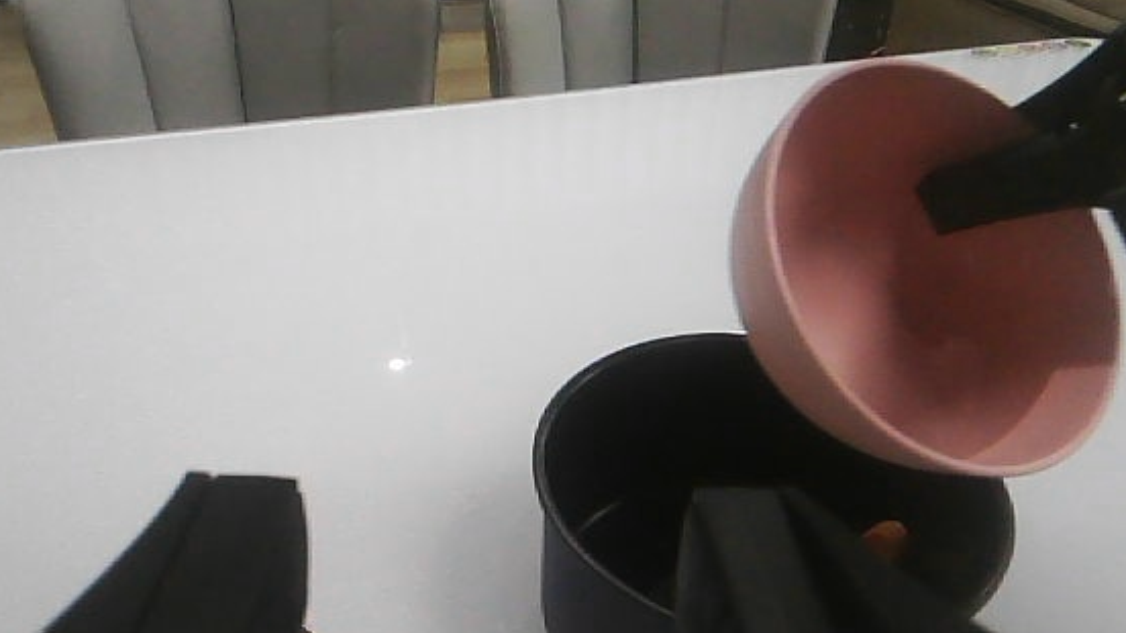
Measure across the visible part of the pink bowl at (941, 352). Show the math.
Physical size ≈ 13.0 cm
Edges: (794, 108), (1052, 463)
Size in pixels = sqrt((1052 - 794)^2 + (463 - 108)^2) = 439 px
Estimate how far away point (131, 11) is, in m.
1.202
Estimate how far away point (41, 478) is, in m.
0.497
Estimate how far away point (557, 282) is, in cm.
64.2
